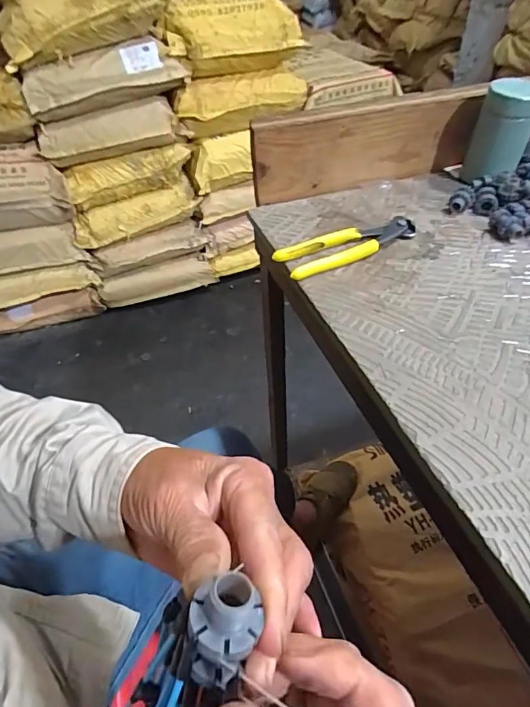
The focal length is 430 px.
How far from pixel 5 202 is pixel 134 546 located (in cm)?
130.8

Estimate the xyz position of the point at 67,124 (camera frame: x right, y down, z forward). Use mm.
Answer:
(-544, -631, 1195)

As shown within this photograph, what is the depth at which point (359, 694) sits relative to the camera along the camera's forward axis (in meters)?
0.144

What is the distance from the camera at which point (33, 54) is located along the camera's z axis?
1035mm

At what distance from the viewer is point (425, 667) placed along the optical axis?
68.7 cm

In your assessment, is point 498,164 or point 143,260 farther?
point 143,260

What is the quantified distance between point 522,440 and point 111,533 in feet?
0.883

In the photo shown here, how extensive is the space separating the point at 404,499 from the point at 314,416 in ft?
1.417

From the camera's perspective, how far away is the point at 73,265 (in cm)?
141.8

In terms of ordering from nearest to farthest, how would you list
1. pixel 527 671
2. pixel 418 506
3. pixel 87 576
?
pixel 87 576 → pixel 527 671 → pixel 418 506

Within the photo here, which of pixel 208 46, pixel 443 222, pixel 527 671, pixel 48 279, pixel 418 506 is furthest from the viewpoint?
pixel 48 279

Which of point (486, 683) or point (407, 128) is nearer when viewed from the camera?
point (407, 128)

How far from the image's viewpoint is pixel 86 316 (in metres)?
1.516

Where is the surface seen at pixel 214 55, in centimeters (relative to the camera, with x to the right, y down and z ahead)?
(-14.1, -82.9, 120.4)

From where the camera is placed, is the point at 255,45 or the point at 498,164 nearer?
the point at 498,164

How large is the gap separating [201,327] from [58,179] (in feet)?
2.018

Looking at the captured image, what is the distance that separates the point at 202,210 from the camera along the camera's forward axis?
1.475 meters

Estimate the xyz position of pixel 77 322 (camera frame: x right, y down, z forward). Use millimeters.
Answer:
(-651, -108, 1513)

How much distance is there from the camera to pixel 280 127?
0.492 metres

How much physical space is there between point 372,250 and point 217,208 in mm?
1136

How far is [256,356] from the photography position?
1444 millimetres

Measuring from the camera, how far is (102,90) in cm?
116.3

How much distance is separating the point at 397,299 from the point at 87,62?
114.2 centimetres
